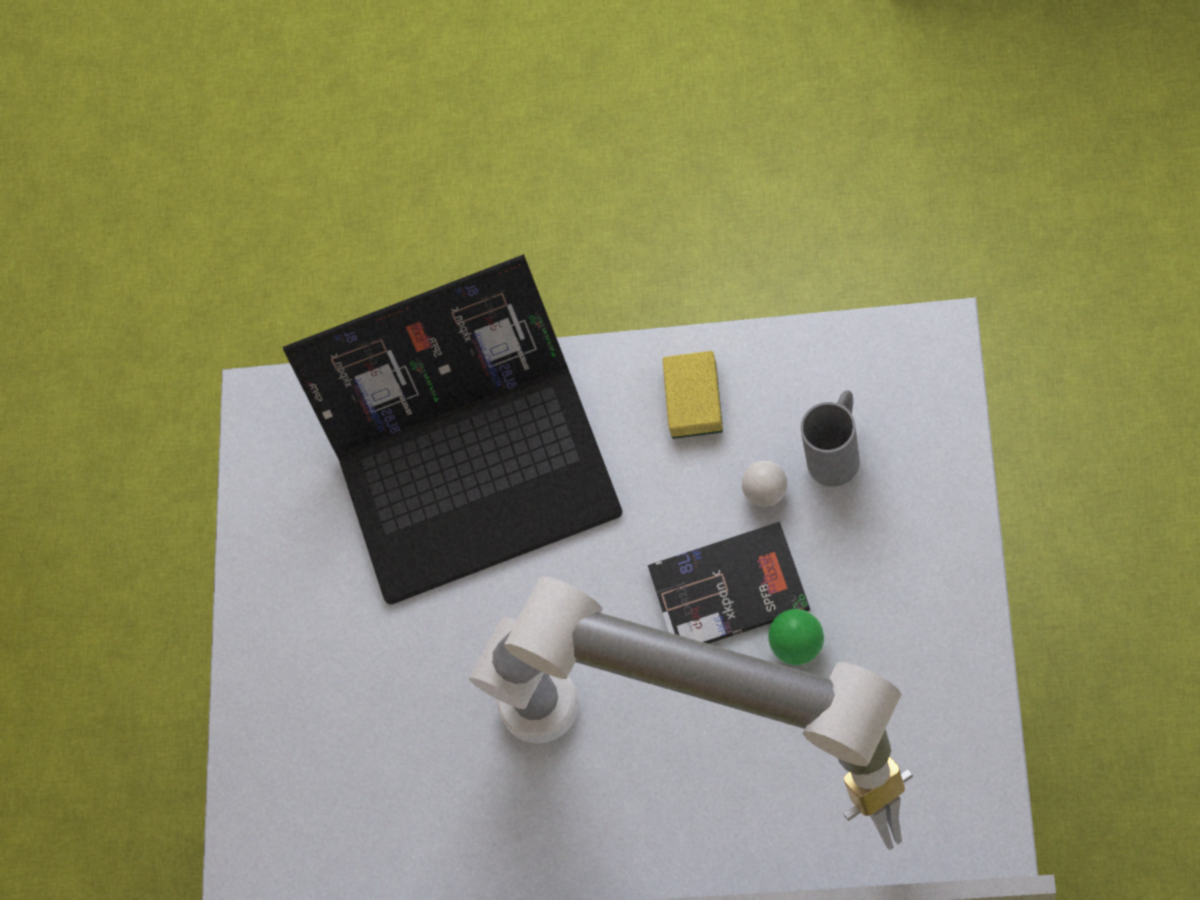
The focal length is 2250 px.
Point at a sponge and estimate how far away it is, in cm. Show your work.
Pixel: (692, 394)
Endpoints: (688, 354), (696, 435)
Size in the image = sqrt((696 - 688)^2 + (435 - 354)^2) = 81 px
Real size: about 10.8 cm
Depth = focal length * real size / size in the image = 2250 * 10.8 / 81 = 300.0 cm
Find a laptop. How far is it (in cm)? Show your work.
Pixel: (456, 429)
Endpoints: (403, 300), (503, 561)
Size in the image = sqrt((503 - 403)^2 + (561 - 300)^2) = 280 px
Real size: about 34.8 cm
Depth = focal length * real size / size in the image = 2250 * 34.8 / 280 = 279.6 cm
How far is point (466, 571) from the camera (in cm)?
281.3
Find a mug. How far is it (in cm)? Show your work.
Pixel: (831, 441)
Endpoints: (825, 402), (834, 486)
Size in the image = sqrt((834 - 825)^2 + (486 - 402)^2) = 84 px
Real size: about 10.9 cm
Depth = focal length * real size / size in the image = 2250 * 10.9 / 84 = 292.0 cm
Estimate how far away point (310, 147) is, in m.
3.898
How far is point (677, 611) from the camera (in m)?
2.750
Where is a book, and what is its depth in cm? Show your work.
Pixel: (729, 585)
Endpoints: (662, 609), (794, 566)
Size in the image = sqrt((794 - 662)^2 + (609 - 566)^2) = 139 px
Real size: about 17.0 cm
Depth = focal length * real size / size in the image = 2250 * 17.0 / 139 = 275.2 cm
